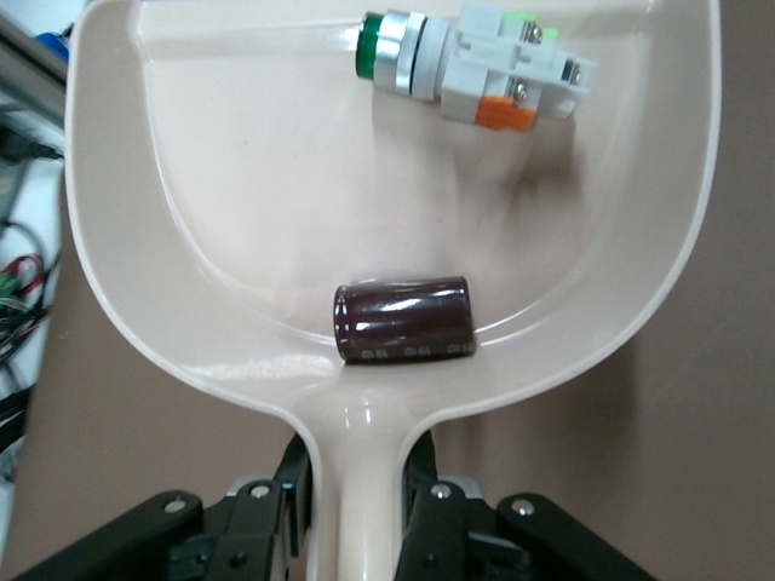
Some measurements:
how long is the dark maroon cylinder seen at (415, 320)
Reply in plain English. Lengthwise, the dark maroon cylinder seen at (415, 320) comes in at around 2.1 inches.
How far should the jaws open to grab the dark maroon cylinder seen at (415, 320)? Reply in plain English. To fit around the dark maroon cylinder seen at (415, 320), the fingers should spread 1.2 inches.
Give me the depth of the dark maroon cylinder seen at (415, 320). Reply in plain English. The range from the camera to the dark maroon cylinder seen at (415, 320) is 7.1 inches.
